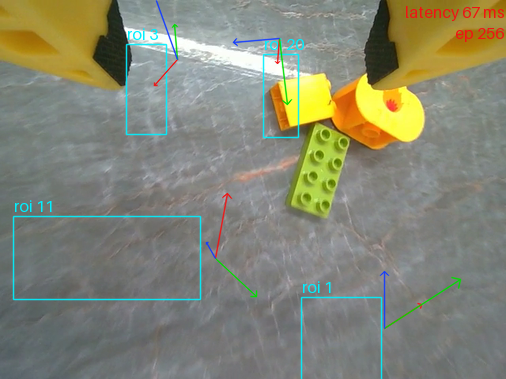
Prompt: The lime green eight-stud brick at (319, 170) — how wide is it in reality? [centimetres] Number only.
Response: 3.3

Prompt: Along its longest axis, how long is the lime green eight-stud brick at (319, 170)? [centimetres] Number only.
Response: 6.3

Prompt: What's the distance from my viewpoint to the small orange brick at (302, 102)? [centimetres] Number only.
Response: 21.3

